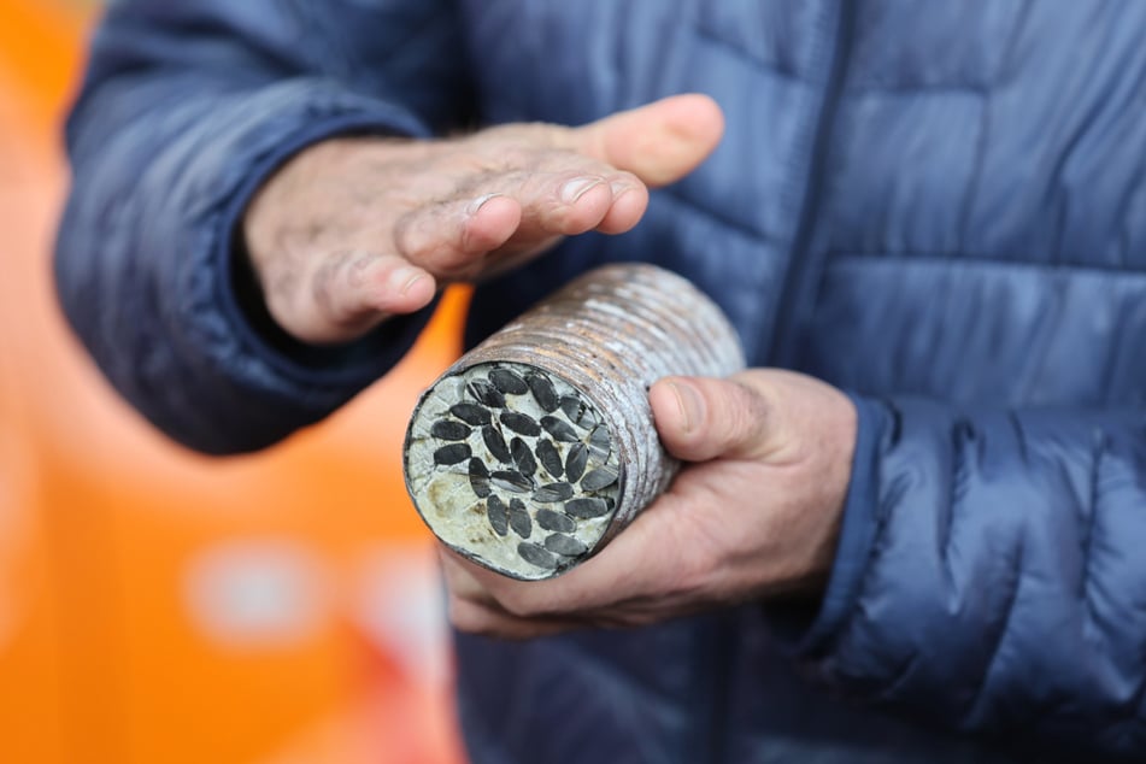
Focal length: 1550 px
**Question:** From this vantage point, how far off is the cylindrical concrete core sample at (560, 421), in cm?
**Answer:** 52.9 cm.

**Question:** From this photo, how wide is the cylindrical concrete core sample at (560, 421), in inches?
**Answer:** 3.2 in.

